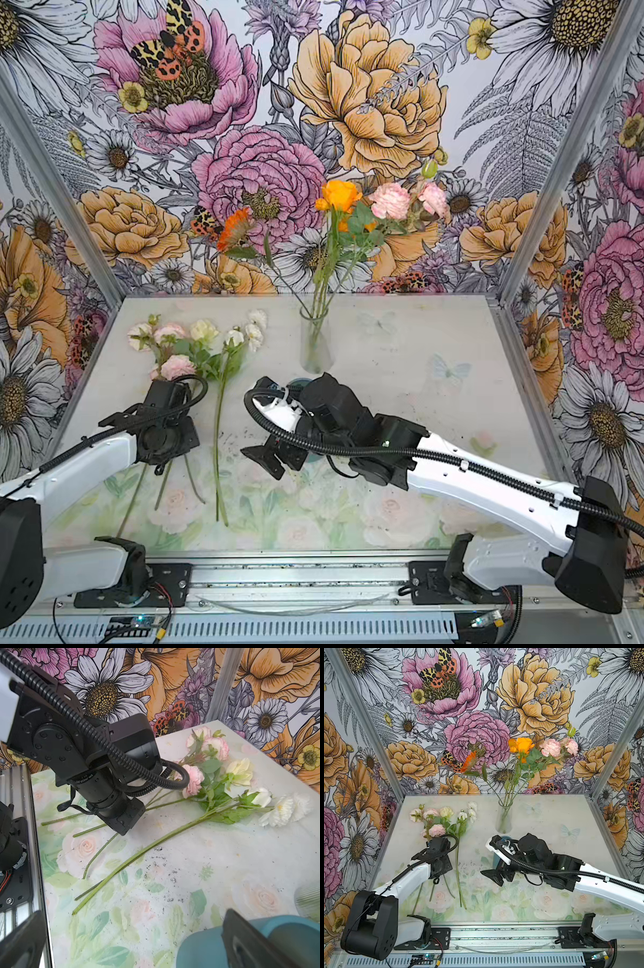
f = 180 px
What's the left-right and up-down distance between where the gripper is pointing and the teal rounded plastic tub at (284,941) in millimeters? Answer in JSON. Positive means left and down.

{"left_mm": -120, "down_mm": 57}

